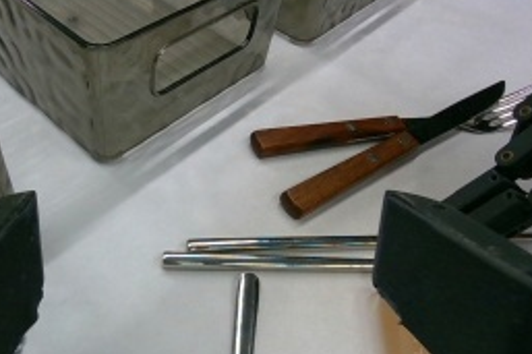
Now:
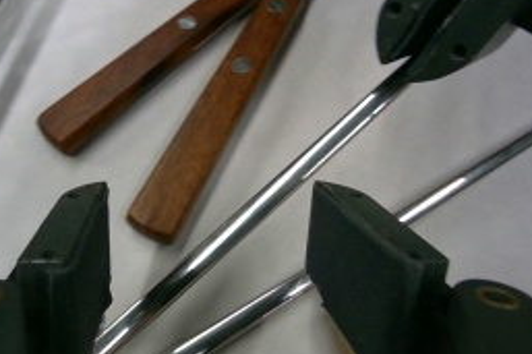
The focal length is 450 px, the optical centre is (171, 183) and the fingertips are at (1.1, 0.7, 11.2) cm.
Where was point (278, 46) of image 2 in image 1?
[395, 159]
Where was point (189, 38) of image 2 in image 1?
[348, 134]
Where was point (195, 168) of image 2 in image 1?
[328, 189]
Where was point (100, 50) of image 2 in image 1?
[295, 118]
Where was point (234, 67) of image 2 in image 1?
[368, 156]
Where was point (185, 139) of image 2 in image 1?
[328, 175]
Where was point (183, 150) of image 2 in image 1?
[325, 179]
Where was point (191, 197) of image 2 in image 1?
[321, 199]
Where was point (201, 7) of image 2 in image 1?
[361, 123]
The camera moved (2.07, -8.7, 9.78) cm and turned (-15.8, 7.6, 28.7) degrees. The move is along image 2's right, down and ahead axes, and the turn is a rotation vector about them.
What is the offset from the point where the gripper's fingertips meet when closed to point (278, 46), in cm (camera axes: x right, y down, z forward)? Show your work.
In image 1: (395, 159)
Lens distortion: small
With the camera's turn undone = (395, 159) rotated by (15.8, -7.6, -28.7) degrees = (272, -57)
Parallax in y = -57 - 46 = -103 px
Pixels from centre = -57 - 183 = -240 px
Depth = (focal length * move down - pixels from centre * move ahead) / parallax = (450 * (-8.7) - (-240) * 9.78) / (-103) = (-3915 - (-2347.2)) / (-103) = -1567.8 / (-103) = 15.2 cm
Right of the camera = (x - centre x) * depth / focal length = (278 - 171) * 15.2 / 450 = 3.6 cm
Down from the camera = (y - centre y) * depth / focal length = (46 - 183) * 15.2 / 450 = -4.6 cm
From the fingertips = (right, down, depth) - fingertips = (3.6, -4.6, 15.2) - (1.1, 0.7, 11.2) = (2.5, -5.3, 4.0) cm
Would closing now pinch that exact spot? no
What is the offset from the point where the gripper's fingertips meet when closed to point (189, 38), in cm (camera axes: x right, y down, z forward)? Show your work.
In image 1: (348, 134)
Lens distortion: small
With the camera's turn undone = (348, 134) rotated by (15.8, -7.6, -28.7) degrees = (219, -61)
Parallax in y = -61 - 38 = -99 px
Pixels from centre = -61 - 183 = -244 px
Depth = (focal length * move down - pixels from centre * move ahead) / parallax = (450 * (-8.7) - (-244) * 9.78) / (-99) = (-3915 - (-2386.32)) / (-99) = -1528.68 / (-99) = 15.4 cm
Right of the camera = (x - centre x) * depth / focal length = (189 - 171) * 15.4 / 450 = 0.6 cm
Down from the camera = (y - centre y) * depth / focal length = (38 - 183) * 15.4 / 450 = -5.0 cm
From the fingertips = (right, down, depth) - fingertips = (0.6, -5.0, 15.4) - (1.1, 0.7, 11.2) = (-0.5, -5.7, 4.2) cm
Would closing now pinch that exact spot? no
